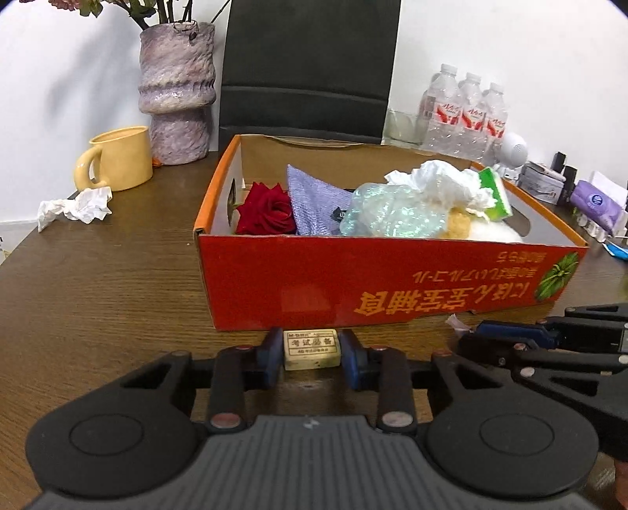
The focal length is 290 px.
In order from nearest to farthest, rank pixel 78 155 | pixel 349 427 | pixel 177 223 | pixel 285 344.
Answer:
1. pixel 349 427
2. pixel 285 344
3. pixel 177 223
4. pixel 78 155

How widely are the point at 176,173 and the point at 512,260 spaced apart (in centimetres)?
44.0

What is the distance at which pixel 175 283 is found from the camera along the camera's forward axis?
0.684 ft

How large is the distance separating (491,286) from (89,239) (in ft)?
1.22

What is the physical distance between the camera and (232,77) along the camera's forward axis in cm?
36.0

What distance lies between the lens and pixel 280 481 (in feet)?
0.14

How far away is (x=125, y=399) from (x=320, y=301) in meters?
0.12

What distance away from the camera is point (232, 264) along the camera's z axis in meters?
0.14

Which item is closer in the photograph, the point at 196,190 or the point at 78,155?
the point at 196,190

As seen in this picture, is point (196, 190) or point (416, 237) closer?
point (416, 237)

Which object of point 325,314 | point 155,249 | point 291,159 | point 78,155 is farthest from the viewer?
point 78,155

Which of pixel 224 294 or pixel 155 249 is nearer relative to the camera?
pixel 224 294

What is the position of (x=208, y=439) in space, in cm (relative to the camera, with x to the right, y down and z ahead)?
(-2.2, 3.8, 5.1)

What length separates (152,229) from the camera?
268 mm

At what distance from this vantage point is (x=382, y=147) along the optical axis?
0.34 meters

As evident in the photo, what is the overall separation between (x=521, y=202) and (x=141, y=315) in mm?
402

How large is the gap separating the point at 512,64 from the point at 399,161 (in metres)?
0.47

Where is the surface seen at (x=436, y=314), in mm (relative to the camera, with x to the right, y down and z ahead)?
(89, 36, 195)

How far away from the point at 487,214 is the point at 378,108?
26.7 cm

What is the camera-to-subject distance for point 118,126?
0.47 meters

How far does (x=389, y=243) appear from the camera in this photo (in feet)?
0.48

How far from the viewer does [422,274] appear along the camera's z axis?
0.17 m

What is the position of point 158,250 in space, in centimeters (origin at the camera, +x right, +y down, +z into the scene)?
(-14.0, -1.2, 24.0)
